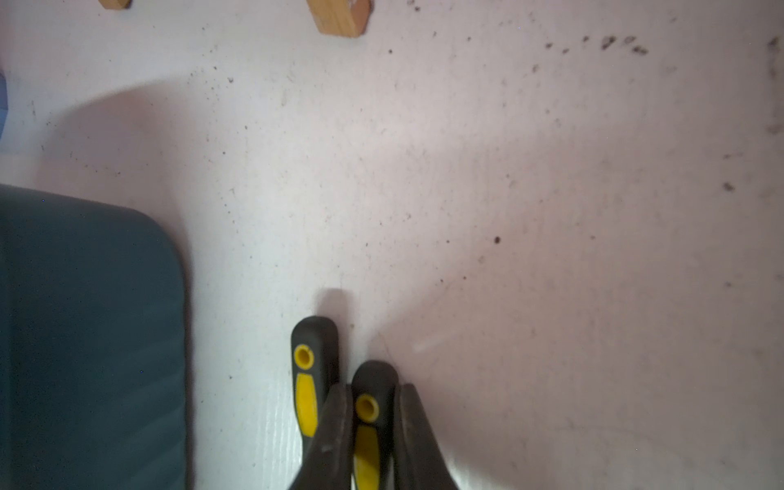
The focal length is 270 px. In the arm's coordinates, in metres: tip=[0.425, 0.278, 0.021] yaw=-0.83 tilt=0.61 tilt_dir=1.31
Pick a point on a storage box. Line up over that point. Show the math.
Storage box: at (85, 339)
Where the gripper would land: (384, 401)
Error right in the picture ≈ -0.098 m
Error up in the picture ≈ 0.018 m
Picture right, in the arm's axes = (cos(yaw), sin(yaw)) = (cos(-0.83), sin(-0.83)) = (0.675, -0.738)
Picture up, in the arm's axes = (-sin(yaw), cos(yaw)) = (0.738, 0.675)
Move = error right · picture right + error up · picture up = -0.098 · (0.675, -0.738) + 0.018 · (0.738, 0.675) = (-0.053, 0.084) m
Target = tip + move = (0.425, 0.278) + (-0.053, 0.084) = (0.372, 0.362) m
Distance to move = √((-0.053)² + 0.084²) = 0.099 m
Lined up already (within 0.02 m)? 0.099 ≥ 0.02, so no
